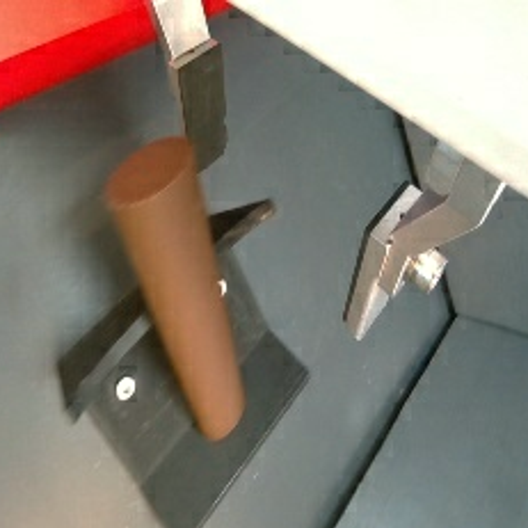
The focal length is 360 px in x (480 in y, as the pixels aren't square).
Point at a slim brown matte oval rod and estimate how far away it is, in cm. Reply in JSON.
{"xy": [154, 197], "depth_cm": 11.7}
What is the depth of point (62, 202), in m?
0.20
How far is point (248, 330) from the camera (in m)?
0.26
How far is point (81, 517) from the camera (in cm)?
21.1
